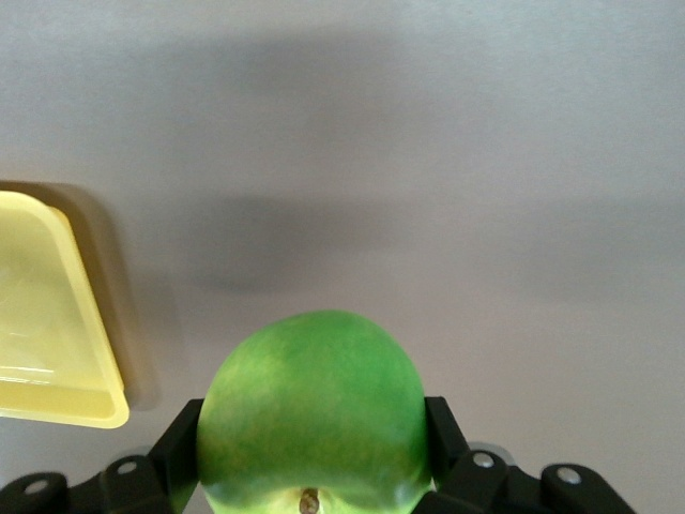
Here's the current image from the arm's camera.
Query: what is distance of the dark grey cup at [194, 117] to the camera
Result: This image doesn't seem to have a dark grey cup in it.
